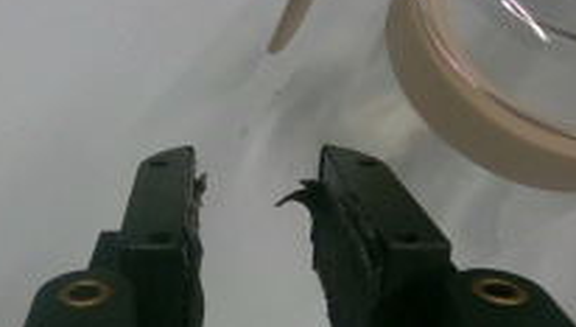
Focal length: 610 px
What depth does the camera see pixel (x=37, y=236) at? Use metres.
Approximately 0.195 metres.
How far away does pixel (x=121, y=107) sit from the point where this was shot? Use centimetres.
Approximately 22.6 centimetres.
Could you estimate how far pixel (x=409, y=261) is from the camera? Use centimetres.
Approximately 8.1 centimetres.
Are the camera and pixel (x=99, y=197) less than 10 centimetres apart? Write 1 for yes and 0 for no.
0
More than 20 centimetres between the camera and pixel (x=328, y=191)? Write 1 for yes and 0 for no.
0
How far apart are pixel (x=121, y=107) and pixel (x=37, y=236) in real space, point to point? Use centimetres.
Approximately 5.9 centimetres.
